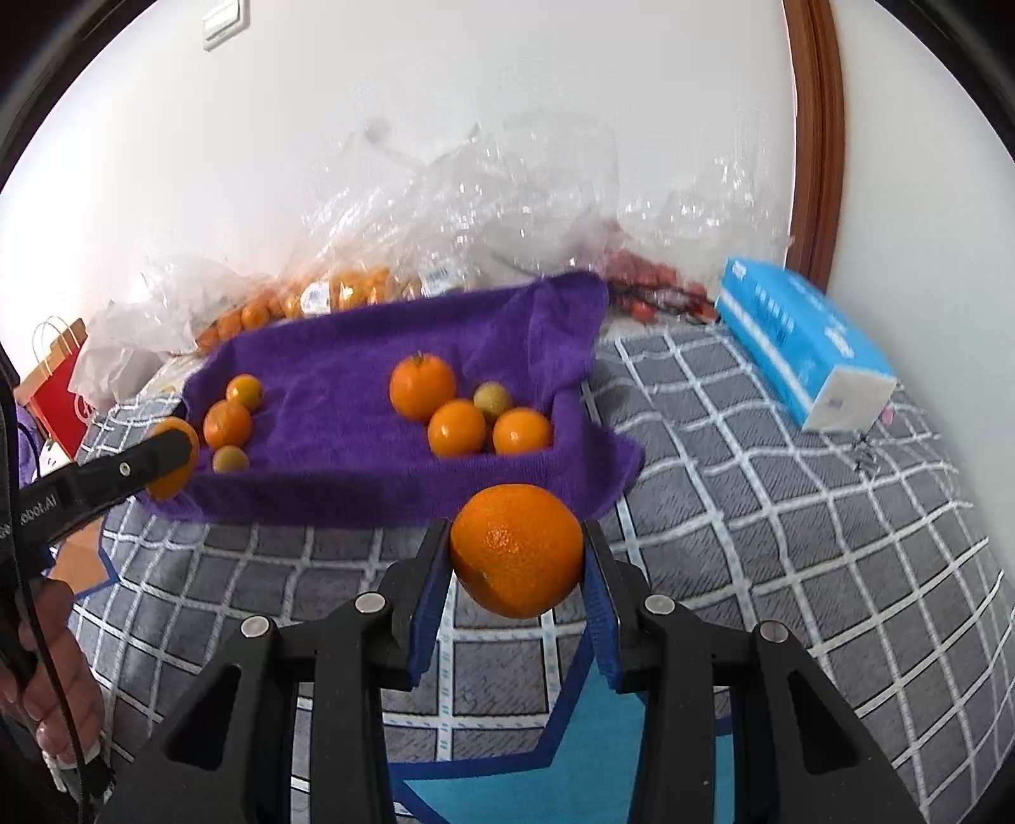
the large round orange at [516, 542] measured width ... 36 millimeters
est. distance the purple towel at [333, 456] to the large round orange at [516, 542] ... 178 millimeters
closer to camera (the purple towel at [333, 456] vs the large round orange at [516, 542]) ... the large round orange
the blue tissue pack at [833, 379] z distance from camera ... 175 millimeters
